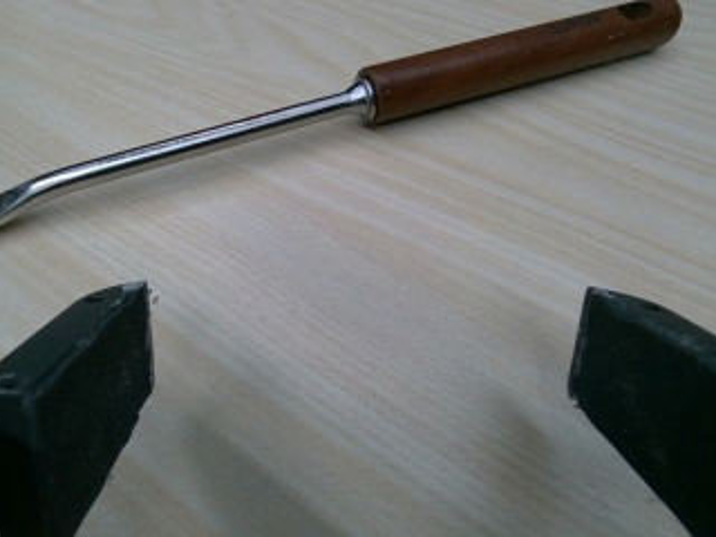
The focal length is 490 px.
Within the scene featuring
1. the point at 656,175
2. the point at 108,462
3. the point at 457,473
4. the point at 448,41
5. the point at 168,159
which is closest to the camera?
the point at 108,462

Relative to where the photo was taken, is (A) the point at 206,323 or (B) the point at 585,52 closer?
(A) the point at 206,323

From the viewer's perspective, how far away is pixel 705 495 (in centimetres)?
6.8

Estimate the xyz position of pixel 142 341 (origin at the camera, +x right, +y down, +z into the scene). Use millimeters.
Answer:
(-38, 13, 81)

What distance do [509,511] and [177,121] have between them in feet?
0.48

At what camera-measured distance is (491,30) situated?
7.76 inches

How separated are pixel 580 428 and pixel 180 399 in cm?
9.1

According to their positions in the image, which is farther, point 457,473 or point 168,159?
point 168,159

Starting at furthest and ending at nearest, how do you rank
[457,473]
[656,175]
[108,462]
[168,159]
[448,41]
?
1. [448,41]
2. [656,175]
3. [168,159]
4. [457,473]
5. [108,462]

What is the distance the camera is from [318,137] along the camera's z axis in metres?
0.16

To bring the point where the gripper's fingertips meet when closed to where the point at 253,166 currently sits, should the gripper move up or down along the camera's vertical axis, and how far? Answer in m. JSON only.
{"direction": "up", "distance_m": 0.040}

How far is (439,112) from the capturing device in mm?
168

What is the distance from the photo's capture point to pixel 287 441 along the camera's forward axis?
0.346ft

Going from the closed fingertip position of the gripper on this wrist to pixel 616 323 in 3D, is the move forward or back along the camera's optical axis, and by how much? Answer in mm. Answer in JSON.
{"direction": "back", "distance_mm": 30}

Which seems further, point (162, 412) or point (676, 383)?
point (162, 412)

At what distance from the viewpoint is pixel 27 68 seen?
169mm

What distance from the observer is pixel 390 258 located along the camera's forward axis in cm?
13.4

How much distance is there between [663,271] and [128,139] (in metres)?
0.16

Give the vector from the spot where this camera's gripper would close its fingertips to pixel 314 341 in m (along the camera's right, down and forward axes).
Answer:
(-0.009, 0.009, 0.006)

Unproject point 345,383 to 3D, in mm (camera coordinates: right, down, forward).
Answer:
(-3, 27, 114)

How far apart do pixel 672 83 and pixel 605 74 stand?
2.3 centimetres

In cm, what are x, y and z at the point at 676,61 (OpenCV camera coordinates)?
(11.7, -7.7, 19.1)

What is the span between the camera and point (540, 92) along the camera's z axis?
177 millimetres

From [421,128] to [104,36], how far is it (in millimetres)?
130

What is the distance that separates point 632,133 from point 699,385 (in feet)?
0.41

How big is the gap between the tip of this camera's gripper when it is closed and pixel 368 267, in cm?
2.2

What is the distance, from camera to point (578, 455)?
110mm
